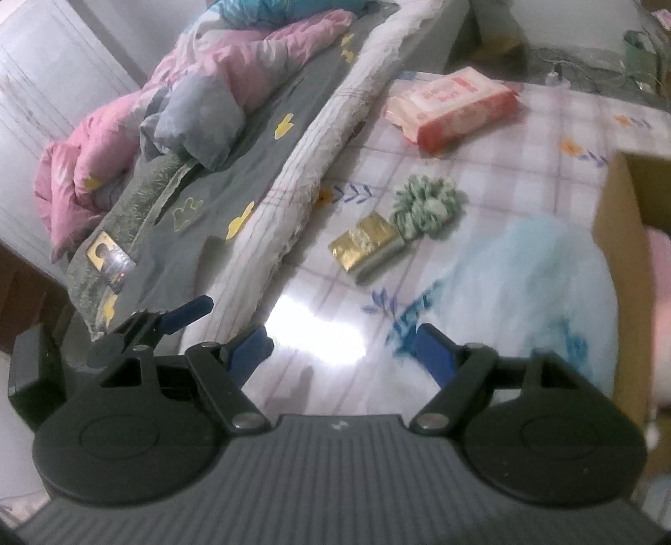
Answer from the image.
**How far does the camera sit from the fluffy ball at 428,206? [millimeters] No need to be exact.**
~361 mm

**How far does the camera sit from the gold pack at 367,245? [millimeters] No need to be exact.**
~366 mm

**How far does the camera sit from the bunched pink duvet at 105,147? [millimeters] No need to be exact.**
~770 mm

**How far does the camera sit from the red pack at 453,105? [millimeters] No need to be exact.**
~401 mm

**How far does the camera sit from the blue cloth at 524,285? [millimeters] No need to be exact.**
~188 mm

